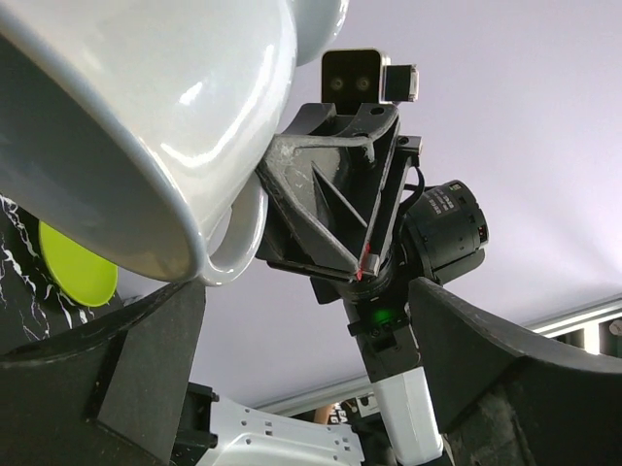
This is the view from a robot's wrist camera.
**Question:** Is point [449, 149] more remote from the camera than point [38, 230]? Reply YES or NO.
**Answer:** YES

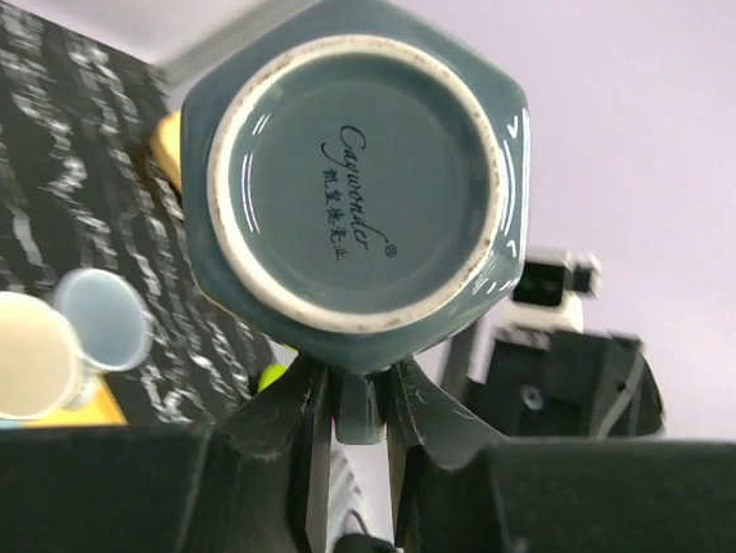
**Question:** Is point [701, 310] more remote from the camera than point [121, 283]? Reply YES or NO.
**Answer:** YES

